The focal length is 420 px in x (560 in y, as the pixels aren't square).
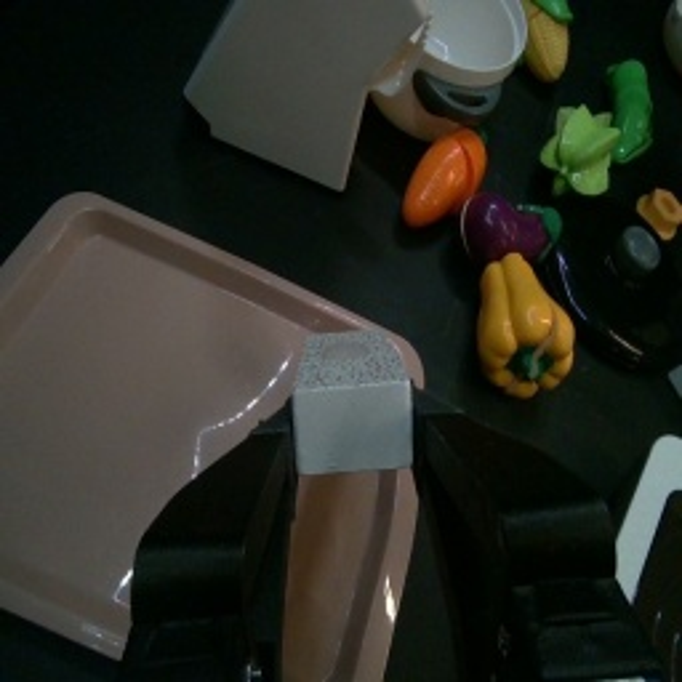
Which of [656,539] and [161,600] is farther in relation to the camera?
[656,539]

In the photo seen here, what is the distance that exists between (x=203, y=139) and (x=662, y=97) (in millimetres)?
455

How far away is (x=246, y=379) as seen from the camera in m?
0.229

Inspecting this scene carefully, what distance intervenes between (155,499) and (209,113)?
18.8cm

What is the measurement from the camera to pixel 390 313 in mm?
266

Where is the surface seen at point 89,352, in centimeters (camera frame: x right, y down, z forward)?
(-13.3, 0.3, 21.8)

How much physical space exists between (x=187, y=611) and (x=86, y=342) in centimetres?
19.0

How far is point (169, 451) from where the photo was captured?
0.209 m

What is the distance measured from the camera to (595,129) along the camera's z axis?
311mm

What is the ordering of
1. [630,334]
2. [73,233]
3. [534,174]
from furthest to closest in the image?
[534,174] → [630,334] → [73,233]

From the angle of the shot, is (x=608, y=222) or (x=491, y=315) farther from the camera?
(x=608, y=222)

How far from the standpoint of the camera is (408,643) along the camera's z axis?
0.660 ft

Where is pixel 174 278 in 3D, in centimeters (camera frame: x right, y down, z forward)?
(-9.7, -2.9, 24.2)

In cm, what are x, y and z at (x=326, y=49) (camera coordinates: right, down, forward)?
(-0.9, -12.1, 22.7)

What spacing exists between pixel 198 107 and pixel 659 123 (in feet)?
1.416

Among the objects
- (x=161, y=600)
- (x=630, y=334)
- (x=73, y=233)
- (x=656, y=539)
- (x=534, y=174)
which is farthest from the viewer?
(x=534, y=174)

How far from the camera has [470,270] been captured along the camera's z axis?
0.948ft

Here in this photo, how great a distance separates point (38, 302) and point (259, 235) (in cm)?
12.4

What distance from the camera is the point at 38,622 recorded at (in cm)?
17.0

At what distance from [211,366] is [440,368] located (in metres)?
0.136

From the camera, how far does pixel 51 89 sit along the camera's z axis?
0.276m

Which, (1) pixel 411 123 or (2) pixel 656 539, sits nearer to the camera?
(2) pixel 656 539

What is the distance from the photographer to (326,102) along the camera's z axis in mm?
248
